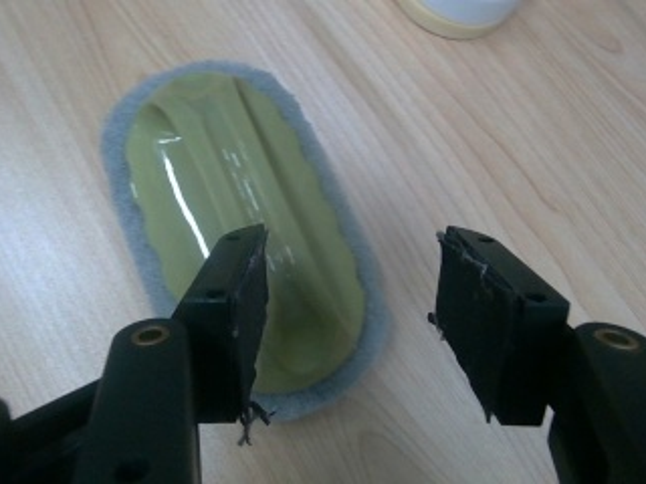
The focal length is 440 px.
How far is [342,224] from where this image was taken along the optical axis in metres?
0.16

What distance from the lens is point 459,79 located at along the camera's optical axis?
8.52 inches

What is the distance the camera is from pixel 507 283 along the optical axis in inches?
3.05

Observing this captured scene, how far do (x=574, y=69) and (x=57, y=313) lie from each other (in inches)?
10.50

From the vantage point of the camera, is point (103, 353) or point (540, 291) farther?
point (103, 353)

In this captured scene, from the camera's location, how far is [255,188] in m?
0.14

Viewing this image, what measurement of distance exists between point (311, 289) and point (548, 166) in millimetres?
142

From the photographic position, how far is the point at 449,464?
0.562ft

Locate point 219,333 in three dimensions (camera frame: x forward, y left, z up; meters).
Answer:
(0.074, 0.018, -0.016)

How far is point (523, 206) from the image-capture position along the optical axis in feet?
0.67

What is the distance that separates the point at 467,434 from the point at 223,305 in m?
0.14

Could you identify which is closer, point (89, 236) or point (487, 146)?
point (89, 236)

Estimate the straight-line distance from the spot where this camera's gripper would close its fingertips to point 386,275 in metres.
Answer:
0.08

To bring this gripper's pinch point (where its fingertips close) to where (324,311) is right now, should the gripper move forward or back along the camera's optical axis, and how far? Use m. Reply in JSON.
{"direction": "forward", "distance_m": 0.029}

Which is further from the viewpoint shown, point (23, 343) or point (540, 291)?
point (23, 343)

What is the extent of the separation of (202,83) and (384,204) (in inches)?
3.55

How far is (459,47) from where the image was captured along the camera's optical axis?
0.22 metres

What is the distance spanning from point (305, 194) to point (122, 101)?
79 mm

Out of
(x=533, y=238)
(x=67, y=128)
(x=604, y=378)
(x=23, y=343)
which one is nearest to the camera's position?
(x=604, y=378)

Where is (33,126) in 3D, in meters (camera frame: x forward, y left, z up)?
(0.175, 0.118, 0.047)

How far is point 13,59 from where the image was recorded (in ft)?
0.59

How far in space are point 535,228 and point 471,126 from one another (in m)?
0.06

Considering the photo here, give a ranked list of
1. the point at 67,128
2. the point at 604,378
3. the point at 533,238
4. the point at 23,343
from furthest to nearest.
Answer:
the point at 533,238 > the point at 67,128 > the point at 23,343 > the point at 604,378

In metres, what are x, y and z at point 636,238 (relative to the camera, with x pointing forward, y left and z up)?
(0.212, -0.149, 0.001)

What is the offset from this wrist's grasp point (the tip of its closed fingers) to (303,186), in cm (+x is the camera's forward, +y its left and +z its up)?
(4.5, 1.2, 2.6)

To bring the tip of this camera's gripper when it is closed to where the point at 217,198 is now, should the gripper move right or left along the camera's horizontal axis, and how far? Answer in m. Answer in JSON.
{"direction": "left", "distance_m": 0.040}

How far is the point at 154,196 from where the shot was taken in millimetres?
150
